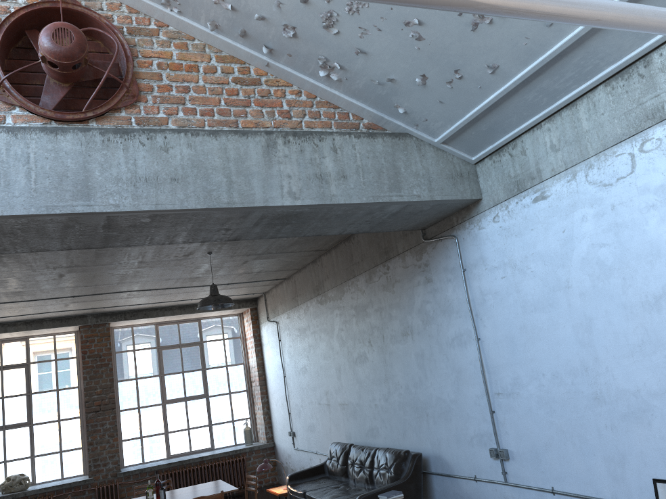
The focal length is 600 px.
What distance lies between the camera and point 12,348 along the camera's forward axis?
39.4 feet

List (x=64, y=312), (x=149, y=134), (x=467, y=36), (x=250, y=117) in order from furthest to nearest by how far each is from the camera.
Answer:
(x=64, y=312) → (x=250, y=117) → (x=149, y=134) → (x=467, y=36)

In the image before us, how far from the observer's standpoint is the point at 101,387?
11723 millimetres

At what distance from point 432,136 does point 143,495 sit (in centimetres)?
946

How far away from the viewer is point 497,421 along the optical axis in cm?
571

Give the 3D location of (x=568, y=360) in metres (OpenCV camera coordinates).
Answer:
(1.89, 0.89, 4.84)

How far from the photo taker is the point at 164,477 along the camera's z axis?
11.6m

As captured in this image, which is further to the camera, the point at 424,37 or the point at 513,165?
the point at 513,165

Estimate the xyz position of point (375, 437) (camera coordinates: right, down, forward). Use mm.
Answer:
(576, 2564, 8182)

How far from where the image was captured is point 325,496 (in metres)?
7.35

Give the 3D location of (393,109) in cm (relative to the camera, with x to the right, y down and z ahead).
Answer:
(54, -125, 535)

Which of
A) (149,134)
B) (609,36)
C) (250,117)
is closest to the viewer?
(609,36)

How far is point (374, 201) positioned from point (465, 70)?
1.32m

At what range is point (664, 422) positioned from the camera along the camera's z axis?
160 inches

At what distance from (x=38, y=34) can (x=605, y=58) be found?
14.1ft

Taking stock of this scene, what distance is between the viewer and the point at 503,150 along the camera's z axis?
17.7 feet

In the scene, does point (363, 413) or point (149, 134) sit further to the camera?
point (363, 413)

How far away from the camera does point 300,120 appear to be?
5305 mm

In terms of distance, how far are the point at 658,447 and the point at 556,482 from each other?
1162 millimetres

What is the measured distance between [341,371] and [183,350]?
5356 mm

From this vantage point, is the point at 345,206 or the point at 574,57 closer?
the point at 574,57

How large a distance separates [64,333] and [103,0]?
9.12 metres

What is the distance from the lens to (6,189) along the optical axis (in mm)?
4177
